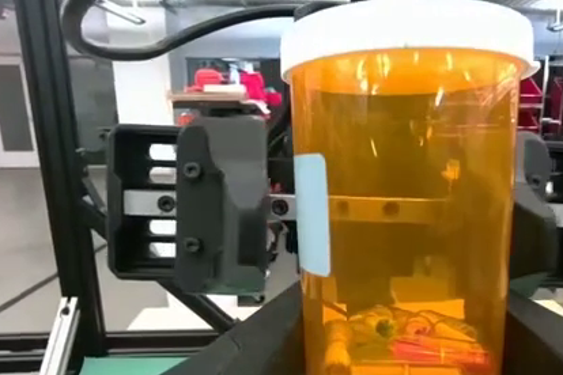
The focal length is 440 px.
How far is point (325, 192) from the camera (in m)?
0.073
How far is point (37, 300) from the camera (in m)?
2.740
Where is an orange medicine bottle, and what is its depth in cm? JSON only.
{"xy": [405, 68], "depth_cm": 6.4}
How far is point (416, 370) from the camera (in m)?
0.075
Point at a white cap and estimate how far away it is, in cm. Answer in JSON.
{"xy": [399, 22], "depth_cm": 6.2}
